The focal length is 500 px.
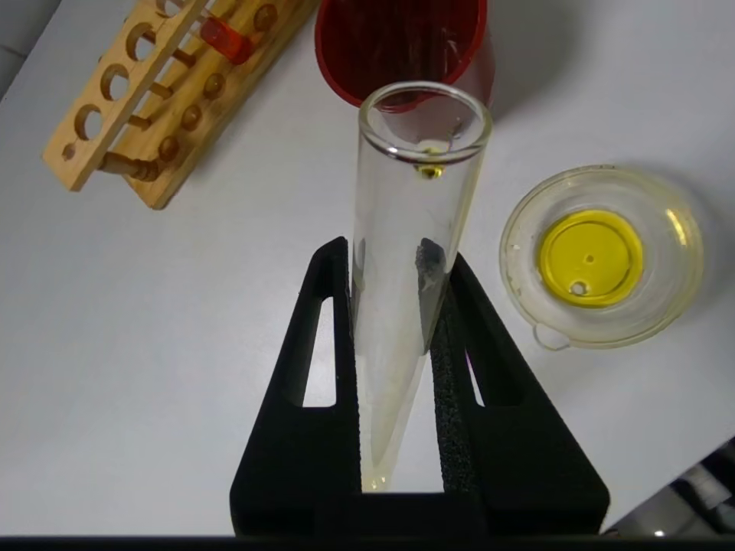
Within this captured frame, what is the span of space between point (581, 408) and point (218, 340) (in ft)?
0.801

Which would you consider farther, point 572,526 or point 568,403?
point 568,403

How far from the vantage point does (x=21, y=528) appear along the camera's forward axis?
1.408 feet

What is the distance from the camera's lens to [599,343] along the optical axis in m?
0.250

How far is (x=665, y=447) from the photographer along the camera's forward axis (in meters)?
0.266

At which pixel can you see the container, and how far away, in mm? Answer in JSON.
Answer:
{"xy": [674, 230], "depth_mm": 262}

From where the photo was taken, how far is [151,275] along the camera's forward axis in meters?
0.382

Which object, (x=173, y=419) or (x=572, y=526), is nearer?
(x=572, y=526)

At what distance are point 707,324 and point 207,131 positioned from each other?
32.9cm

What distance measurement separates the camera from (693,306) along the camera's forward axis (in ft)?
0.862

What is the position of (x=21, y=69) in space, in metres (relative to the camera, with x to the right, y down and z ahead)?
(-0.318, -0.190, 0.434)

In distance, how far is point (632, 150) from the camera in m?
0.272

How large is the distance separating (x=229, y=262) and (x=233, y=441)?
130 mm

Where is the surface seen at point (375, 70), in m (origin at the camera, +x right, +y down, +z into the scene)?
(0.004, -0.110, 0.266)

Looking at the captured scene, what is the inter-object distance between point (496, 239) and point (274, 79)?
0.191 metres

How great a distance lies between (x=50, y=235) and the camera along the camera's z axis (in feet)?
1.379

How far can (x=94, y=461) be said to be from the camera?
400mm

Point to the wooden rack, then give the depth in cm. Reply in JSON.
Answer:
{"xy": [119, 115], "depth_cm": 28.3}

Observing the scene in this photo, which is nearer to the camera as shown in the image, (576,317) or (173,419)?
(576,317)
